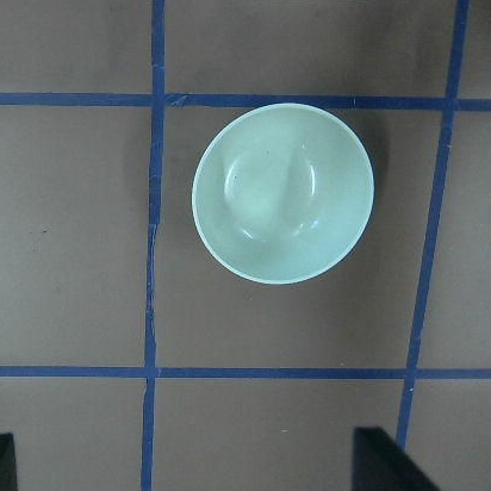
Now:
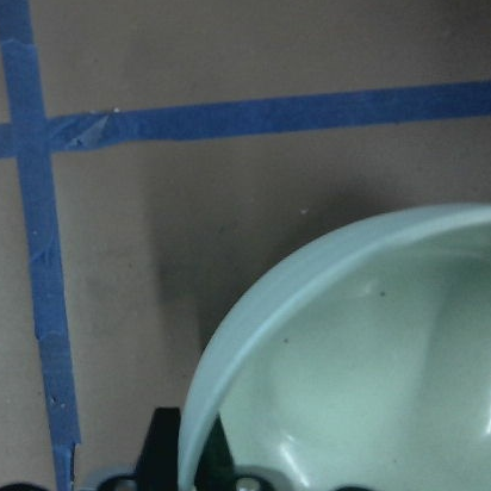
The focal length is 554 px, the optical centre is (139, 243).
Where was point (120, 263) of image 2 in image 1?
[184, 151]
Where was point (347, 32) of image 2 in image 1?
[275, 73]
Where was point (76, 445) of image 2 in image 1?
[158, 224]
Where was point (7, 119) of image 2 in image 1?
[150, 92]
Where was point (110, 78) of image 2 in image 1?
[189, 81]
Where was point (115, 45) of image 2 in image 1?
[192, 70]
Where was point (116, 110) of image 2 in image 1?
[190, 93]
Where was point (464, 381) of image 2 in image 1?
[306, 204]
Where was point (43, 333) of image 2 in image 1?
[151, 175]
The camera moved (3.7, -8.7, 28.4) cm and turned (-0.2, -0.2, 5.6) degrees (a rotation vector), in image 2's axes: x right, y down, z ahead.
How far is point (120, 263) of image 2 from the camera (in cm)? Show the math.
Same point in image 1: (184, 151)
Lens distortion: small
Corrected for the turn = (184, 151) rotated by (0.2, 0.2, -5.6) degrees = (177, 145)
Shift in y = 145 - 263 = -118 px
Pixels from centre = 145 - 243 = -98 px
Depth = (focal length * move down - pixels from centre * move ahead) / shift = (554 * (-8.7) - (-98) * 28.4) / (-118) = (-4819.8 - (-2783.2)) / (-118) = -2036.6 / (-118) = 17.3 cm
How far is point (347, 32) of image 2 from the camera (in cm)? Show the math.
Same point in image 1: (275, 73)
Lens distortion: small
Corrected for the turn = (275, 73) rotated by (0.2, 0.2, -5.6) degrees = (260, 58)
Shift in x = 260 - 347 = -87 px
Pixels from centre = 260 - 139 = 121 px
Depth = (focal length * move right - pixels from centre * move ahead) / shift = (554 * 3.7 - 121 * 28.4) / (-87) = (2049.8 - 3436.4) / (-87) = -1386.6 / (-87) = 15.9 cm
